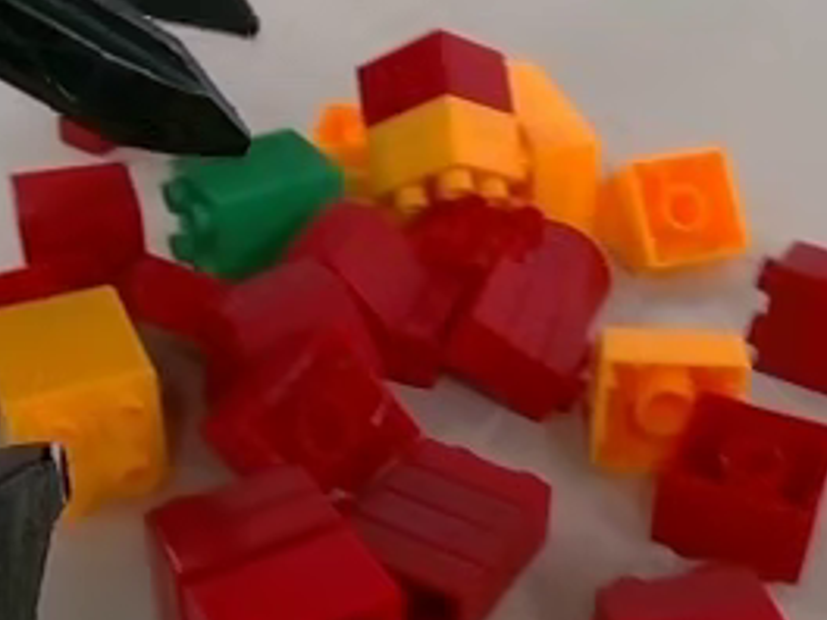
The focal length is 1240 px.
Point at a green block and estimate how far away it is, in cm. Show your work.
Location: (239, 211)
Edge pixels: (175, 228), (344, 180)
Size in the image = √((344 - 175)² + (228 - 180)²) = 176 px
Actual size ≈ 4.5 cm
Depth = focal length · actual size / size in the image = 1240 · 4.5 / 176 = 31.7 cm
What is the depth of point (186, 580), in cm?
20.4
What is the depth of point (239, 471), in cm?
24.8
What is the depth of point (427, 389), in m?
0.29
